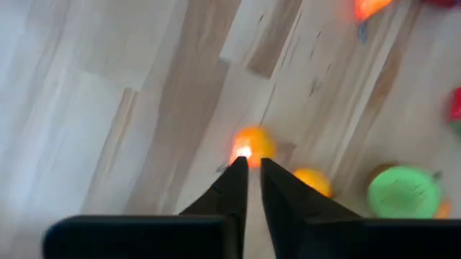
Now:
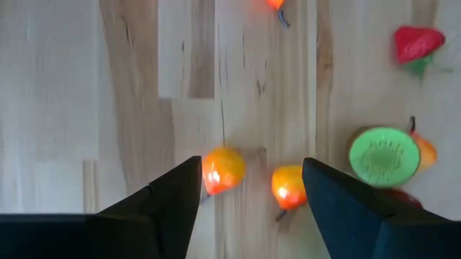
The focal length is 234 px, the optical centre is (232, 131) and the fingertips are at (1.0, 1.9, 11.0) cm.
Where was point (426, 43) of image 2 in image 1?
out of view
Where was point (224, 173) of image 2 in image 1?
[256, 152]
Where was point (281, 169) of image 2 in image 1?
[304, 170]
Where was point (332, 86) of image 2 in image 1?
[379, 113]
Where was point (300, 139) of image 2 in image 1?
[329, 149]
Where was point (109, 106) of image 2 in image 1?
[171, 46]
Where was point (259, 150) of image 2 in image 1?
[289, 144]
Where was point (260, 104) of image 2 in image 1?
[307, 102]
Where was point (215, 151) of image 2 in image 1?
[252, 128]
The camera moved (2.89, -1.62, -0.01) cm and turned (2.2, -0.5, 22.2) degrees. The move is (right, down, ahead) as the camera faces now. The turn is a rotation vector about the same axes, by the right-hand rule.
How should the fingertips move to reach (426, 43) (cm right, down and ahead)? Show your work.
In image 1: out of view, so can't triangulate
Depth by eye ≈ 18.6 cm
Right of the camera ≈ 15.7 cm
Down from the camera ≈ -7.1 cm
Offset = (right, down, depth) - fingertips = (15.7, -7.1, 18.6) - (1.0, 1.9, 11.0) = (14.7, -9.0, 7.6) cm
Between the fingers? no
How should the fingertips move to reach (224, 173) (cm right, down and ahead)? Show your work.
In image 1: (256, 152)
Lens distortion: small
Without the rotation = (256, 152) rotated by (-2.2, 0.5, -22.2) degrees = (266, 150)
Disparity in x = 266 - 224 = 42 px
Pixels from centre = 266 - 232 = 34 px
Depth = (focal length * move right - pixels from centre * move ahead) / disparity = (234 * 2.89 - 34 * (-0.01)) / 42 = (676.26 - (-0.34)) / 42 = 676.6 / 42 = 16.1 cm
Right of the camera = (x - centre x) * depth / focal length = (224 - 232) * 16.1 / 234 = -0.6 cm
Down from the camera = (y - centre y) * depth / focal length = (173 - 131) * 16.1 / 234 = 2.9 cm
Offset = (right, down, depth) - fingertips = (-0.6, 2.9, 16.1) - (1.0, 1.9, 11.0) = (-1.6, 1.0, 5.1) cm
Between the fingers? no
